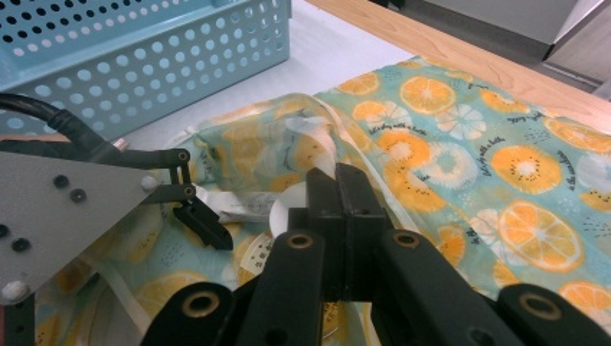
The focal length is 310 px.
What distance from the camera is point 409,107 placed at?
293 millimetres

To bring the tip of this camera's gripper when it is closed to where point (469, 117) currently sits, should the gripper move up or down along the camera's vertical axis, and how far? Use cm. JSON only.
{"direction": "up", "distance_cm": 5.6}

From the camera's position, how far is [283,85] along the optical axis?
331mm

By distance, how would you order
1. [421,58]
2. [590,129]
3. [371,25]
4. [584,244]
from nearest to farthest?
[584,244], [590,129], [421,58], [371,25]

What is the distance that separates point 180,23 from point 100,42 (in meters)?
0.21

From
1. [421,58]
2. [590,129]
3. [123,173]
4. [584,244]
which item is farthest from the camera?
[421,58]

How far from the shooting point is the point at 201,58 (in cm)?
29.2

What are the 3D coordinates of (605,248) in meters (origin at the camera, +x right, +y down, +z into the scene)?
(0.196, 0.050, 0.203)

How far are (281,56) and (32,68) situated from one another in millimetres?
303

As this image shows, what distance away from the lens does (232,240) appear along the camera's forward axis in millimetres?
223

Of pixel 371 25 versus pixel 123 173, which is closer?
pixel 123 173

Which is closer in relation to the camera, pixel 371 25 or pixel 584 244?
pixel 584 244

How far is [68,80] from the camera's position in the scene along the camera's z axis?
0.24 metres

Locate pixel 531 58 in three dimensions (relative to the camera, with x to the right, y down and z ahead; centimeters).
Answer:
(99.1, -50.0, 136.1)

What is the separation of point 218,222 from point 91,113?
0.527 ft

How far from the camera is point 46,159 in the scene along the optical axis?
4.36 inches

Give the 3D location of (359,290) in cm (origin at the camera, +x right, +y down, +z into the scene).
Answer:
(1.4, 3.0, 8.0)

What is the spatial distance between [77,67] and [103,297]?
17.0 centimetres

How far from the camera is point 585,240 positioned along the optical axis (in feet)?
0.68

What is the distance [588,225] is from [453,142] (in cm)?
10.6

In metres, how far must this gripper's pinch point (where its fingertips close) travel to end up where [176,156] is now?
0.12

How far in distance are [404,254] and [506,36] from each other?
172.7cm

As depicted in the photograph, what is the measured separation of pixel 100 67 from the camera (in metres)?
0.24

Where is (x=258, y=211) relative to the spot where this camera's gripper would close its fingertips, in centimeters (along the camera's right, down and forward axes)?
(-4.1, 2.0, 10.6)

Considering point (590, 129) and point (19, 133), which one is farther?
point (590, 129)

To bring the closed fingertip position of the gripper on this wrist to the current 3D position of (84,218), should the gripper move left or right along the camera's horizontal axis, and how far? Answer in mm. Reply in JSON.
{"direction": "left", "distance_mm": 94}

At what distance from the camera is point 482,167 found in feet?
0.81
